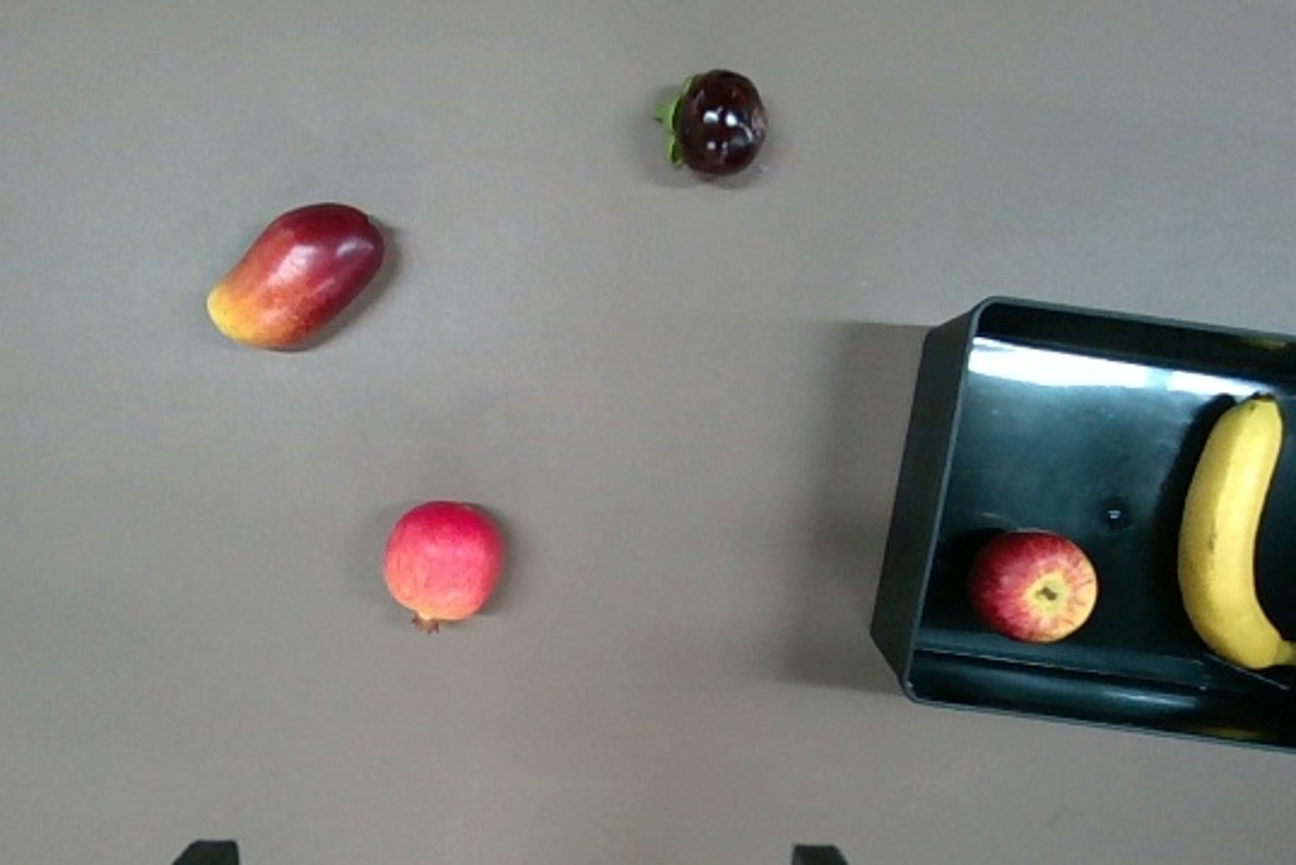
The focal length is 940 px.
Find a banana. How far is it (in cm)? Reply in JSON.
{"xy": [1227, 495], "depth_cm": 60.2}
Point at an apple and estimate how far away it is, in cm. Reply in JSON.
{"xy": [1029, 579], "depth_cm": 58.3}
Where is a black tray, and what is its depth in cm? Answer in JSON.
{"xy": [1061, 420], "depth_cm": 63.3}
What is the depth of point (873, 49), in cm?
59.8
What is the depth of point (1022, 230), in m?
0.61
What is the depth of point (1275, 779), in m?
0.67
